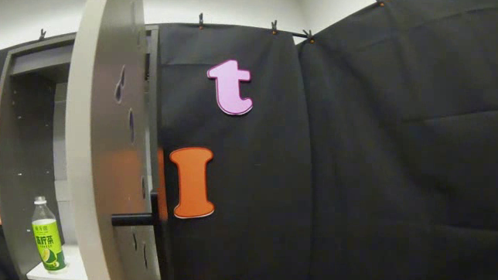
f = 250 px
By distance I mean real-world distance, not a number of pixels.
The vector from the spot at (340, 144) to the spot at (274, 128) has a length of 10.6 centimetres.
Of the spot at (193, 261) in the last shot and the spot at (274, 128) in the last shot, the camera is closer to the spot at (193, 261) in the last shot.
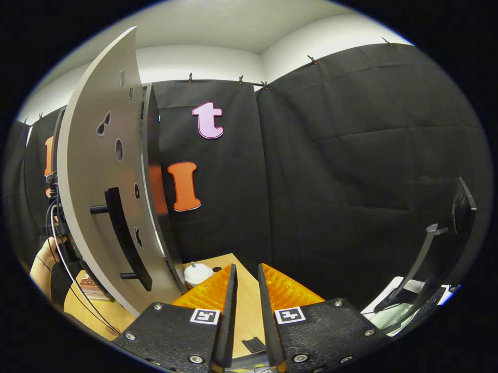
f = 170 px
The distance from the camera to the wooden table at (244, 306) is 17.8 centimetres.
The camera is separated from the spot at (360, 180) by 22.3 centimetres.
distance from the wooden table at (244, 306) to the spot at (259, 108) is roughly 48.4 centimetres
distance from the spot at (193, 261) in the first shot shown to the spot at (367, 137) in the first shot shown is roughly 32.5 centimetres
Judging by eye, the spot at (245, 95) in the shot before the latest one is 38.7 centimetres from the camera.
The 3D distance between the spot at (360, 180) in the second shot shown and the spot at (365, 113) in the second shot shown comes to 12.4 centimetres.
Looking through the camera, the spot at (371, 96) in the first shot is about 31.1 centimetres away.
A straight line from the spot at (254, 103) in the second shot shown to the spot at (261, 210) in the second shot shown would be 31.4 centimetres long.
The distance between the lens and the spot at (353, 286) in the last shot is 22.3 centimetres.
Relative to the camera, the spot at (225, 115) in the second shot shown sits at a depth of 35.8 centimetres.
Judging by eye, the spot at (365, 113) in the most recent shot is 19.2 centimetres from the camera.
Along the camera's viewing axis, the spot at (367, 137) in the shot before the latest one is 31.6 centimetres out.
